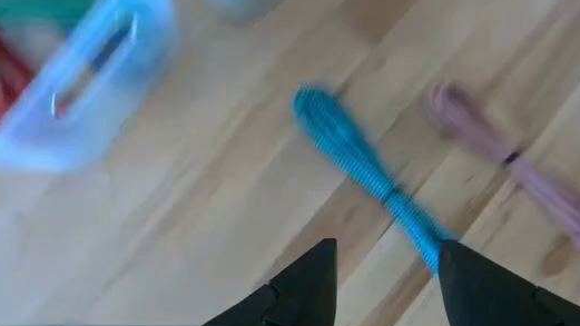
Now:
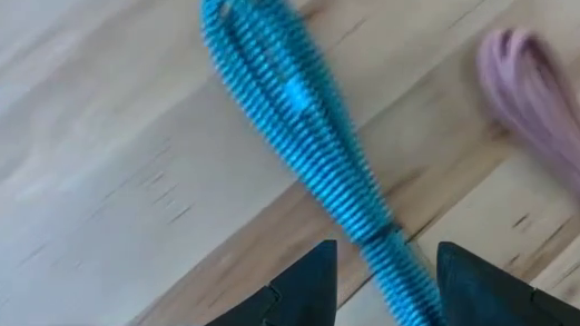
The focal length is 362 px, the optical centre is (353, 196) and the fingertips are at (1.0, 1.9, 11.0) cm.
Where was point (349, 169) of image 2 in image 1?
[373, 163]
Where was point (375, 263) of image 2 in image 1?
[394, 209]
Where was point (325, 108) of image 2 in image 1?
[354, 137]
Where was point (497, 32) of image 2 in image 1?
[434, 84]
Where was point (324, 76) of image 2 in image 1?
[351, 122]
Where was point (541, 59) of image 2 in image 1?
[456, 95]
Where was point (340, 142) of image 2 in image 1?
[364, 153]
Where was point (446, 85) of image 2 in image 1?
[413, 115]
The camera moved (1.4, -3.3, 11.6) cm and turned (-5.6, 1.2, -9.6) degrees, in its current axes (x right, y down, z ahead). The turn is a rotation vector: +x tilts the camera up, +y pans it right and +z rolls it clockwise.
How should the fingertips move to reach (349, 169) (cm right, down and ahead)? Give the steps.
Same point in image 1: (373, 163)
Lens distortion: small
Corrected for the turn = (373, 163) rotated by (5.6, -1.2, 9.6) degrees = (374, 130)
Parallax in y = 130 - 169 = -39 px
Pixels from centre = 130 - 196 = -66 px
Depth = (focal length × move down - pixels from centre × move ahead) / parallax = (362 × (-3.3) - (-66) × 11.6) / (-39) = (-1194.6 - (-765.6)) / (-39) = -429 / (-39) = 11.0 cm
Right of the camera = (x - centre x) × depth / focal length = (349 - 353) × 11.0 / 362 = -0.1 cm
Down from the camera = (y - centre y) × depth / focal length = (169 - 196) × 11.0 / 362 = -0.8 cm
Offset = (right, down, depth) - fingertips = (-0.1, -0.8, 11.0) - (1.0, 1.9, 11.0) = (-1.1, -2.7, 0.0) cm
Between the fingers? no
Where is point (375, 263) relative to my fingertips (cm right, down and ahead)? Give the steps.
Same point in image 1: (394, 209)
Lens distortion: small
Corrected for the turn = (394, 209) rotated by (5.6, -1.2, 9.6) degrees = (387, 180)
Parallax in y = 180 - 263 = -83 px
Pixels from centre = 180 - 196 = -16 px
Depth = (focal length × move down - pixels from centre × move ahead) / parallax = (362 × (-3.3) - (-16) × 11.6) / (-83) = (-1194.6 - (-185.6)) / (-83) = -1009 / (-83) = 12.2 cm
Right of the camera = (x - centre x) × depth / focal length = (375 - 353) × 12.2 / 362 = 0.7 cm
Down from the camera = (y - centre y) × depth / focal length = (263 - 196) × 12.2 / 362 = 2.3 cm
Offset = (right, down, depth) - fingertips = (0.7, 2.3, 12.2) - (1.0, 1.9, 11.0) = (-0.3, 0.4, 1.2) cm
Between the fingers? maybe
